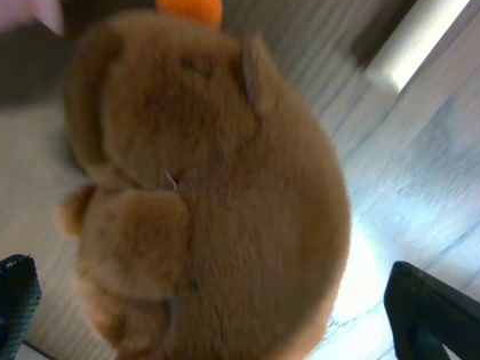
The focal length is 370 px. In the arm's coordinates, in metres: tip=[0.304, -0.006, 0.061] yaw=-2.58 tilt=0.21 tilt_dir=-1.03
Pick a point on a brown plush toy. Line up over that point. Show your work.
Brown plush toy: at (208, 218)
Where the gripper would land: (206, 288)
Error right in the picture ≈ 0.001 m
Error up in the picture ≈ 0.021 m
Picture right, in the arm's axes = (cos(yaw), sin(yaw)) = (cos(-2.58), sin(-2.58)) = (-0.846, -0.533)
Picture up, in the arm's axes = (-sin(yaw), cos(yaw)) = (0.533, -0.846)
Move = error right × picture right + error up × picture up = 0.001 × (-0.846, -0.533) + 0.021 × (0.533, -0.846) = (0.010, -0.018) m
Target = tip + move = (0.304, -0.006) + (0.010, -0.018) = (0.314, -0.024) m
Distance to move = √(0.010² + (-0.018)²) = 0.021 m
Already lined up (within 0.02 m)? 0.021 ≥ 0.02, so no
